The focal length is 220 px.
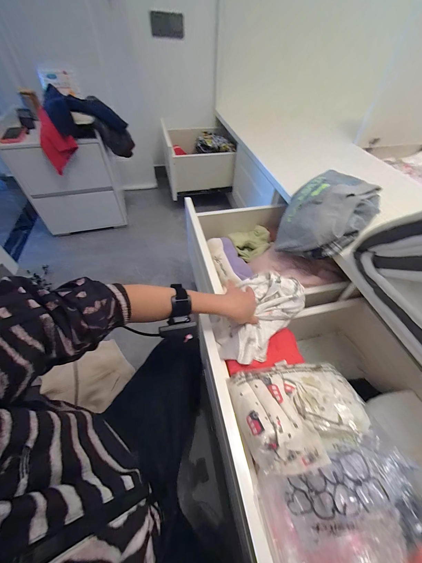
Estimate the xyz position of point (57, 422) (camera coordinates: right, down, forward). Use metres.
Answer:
(-0.152, 0.139, 0.217)

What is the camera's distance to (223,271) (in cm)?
68.5

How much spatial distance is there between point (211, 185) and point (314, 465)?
50.56 inches

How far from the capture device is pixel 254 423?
0.351 metres

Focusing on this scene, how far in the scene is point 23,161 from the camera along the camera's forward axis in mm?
916

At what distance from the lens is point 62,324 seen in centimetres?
25.7

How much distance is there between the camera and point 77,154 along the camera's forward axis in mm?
939

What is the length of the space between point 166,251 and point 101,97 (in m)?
0.883

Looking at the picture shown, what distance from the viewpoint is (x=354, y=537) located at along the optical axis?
1.095 feet

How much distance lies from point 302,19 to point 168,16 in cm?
62.4

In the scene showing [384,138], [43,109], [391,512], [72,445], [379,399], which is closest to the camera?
[72,445]

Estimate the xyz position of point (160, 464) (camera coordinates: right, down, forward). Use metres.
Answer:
(-0.098, 0.359, 0.430)

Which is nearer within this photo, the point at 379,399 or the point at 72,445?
the point at 72,445

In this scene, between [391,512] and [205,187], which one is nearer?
[391,512]

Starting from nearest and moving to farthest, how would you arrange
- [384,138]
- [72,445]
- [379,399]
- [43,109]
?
1. [72,445]
2. [379,399]
3. [43,109]
4. [384,138]

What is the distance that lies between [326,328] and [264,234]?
1.413 ft

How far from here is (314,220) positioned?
24.34 inches

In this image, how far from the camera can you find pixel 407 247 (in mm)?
411

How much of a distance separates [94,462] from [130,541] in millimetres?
79

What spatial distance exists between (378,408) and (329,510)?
0.960 ft

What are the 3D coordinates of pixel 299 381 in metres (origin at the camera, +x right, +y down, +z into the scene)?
(0.169, 0.192, 0.422)

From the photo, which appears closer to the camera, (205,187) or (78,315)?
(78,315)

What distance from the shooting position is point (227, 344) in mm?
506
